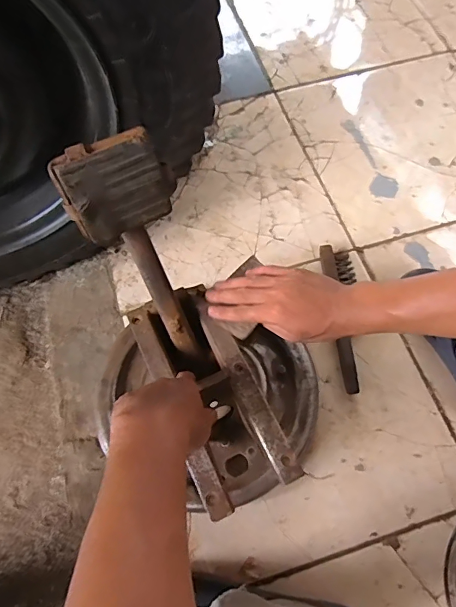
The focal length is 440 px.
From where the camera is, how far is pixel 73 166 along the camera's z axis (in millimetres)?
358

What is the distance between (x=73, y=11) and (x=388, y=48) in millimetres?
840

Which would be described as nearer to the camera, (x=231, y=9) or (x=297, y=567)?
(x=297, y=567)

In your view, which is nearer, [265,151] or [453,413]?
[453,413]

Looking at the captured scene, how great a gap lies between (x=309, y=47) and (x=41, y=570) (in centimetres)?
108.2

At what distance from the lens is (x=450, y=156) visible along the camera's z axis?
82.3cm

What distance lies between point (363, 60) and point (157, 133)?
0.672 meters

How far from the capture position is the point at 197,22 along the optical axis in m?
0.423

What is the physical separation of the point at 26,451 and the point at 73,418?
0.250 ft

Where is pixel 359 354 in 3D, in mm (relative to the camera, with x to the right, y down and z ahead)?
(197, 77, 654)

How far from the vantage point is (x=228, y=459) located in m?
0.575

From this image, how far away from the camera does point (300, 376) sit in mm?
606

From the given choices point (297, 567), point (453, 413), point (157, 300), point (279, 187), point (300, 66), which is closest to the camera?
point (157, 300)

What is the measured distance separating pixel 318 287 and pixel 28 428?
0.463 m

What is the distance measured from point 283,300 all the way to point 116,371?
0.955 ft

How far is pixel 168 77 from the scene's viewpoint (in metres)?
0.446

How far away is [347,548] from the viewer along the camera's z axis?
0.548 m

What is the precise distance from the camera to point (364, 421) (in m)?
0.612

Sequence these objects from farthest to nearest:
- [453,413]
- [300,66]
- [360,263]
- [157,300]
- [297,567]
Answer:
1. [300,66]
2. [360,263]
3. [453,413]
4. [297,567]
5. [157,300]

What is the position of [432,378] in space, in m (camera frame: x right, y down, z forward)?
(0.298, 0.110, 0.637)

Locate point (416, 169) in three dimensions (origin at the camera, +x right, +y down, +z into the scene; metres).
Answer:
(0.350, -0.250, 0.813)

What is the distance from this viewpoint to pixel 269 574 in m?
0.538

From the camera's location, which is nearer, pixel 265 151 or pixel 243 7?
pixel 265 151
